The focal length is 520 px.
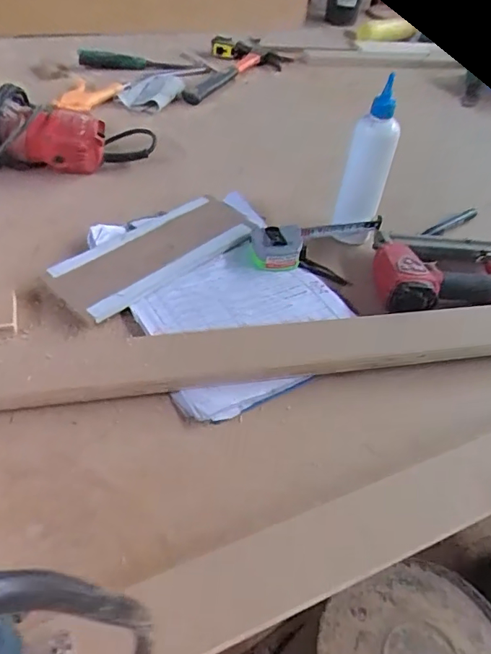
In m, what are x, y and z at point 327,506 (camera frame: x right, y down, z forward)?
(0.061, 0.134, 0.388)

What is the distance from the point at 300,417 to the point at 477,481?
6.05 inches

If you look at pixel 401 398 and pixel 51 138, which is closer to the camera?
pixel 401 398

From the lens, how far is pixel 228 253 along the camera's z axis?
24.18 inches

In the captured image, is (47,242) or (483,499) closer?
(483,499)

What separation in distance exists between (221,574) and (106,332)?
0.262 m

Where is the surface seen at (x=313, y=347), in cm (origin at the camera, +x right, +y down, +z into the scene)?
(6.4, 2.0, 49.3)

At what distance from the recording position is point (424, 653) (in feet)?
2.193

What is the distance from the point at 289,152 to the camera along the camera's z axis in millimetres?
1046

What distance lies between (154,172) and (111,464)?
0.502m

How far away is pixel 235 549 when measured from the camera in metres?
0.363

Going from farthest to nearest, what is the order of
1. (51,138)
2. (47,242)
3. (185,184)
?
(185,184) → (51,138) → (47,242)

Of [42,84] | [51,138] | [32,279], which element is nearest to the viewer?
[32,279]

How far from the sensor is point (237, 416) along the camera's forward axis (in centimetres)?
46.2

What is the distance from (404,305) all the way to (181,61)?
79.0 centimetres

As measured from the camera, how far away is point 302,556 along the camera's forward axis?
14.14 inches

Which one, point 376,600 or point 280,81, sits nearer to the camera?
point 376,600

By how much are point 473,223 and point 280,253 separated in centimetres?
39.8

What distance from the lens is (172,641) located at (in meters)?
0.321

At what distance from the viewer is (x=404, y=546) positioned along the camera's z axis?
382 mm

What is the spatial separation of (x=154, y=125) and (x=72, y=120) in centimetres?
22.6

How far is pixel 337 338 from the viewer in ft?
1.633

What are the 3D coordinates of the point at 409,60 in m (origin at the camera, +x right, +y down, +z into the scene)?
(0.353, -0.574, 1.122)
